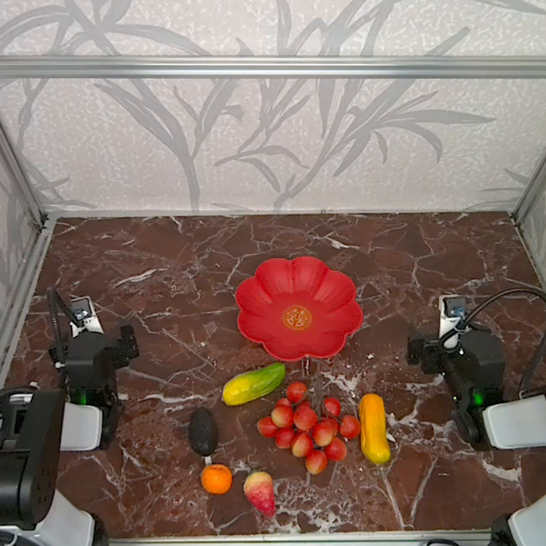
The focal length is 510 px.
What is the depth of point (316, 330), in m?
1.030
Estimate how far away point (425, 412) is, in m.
0.934
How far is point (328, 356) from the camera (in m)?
0.990
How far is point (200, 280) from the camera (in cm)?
111.9
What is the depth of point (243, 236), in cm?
119.9
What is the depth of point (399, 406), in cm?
93.3
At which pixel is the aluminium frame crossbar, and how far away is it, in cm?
(543, 67), 96.1 cm
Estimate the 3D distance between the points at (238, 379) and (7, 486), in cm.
50.1
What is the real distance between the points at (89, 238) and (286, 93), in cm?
56.0
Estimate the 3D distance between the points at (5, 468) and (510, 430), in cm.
58.8
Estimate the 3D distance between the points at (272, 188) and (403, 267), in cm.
35.8
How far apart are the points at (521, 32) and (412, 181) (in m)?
0.382
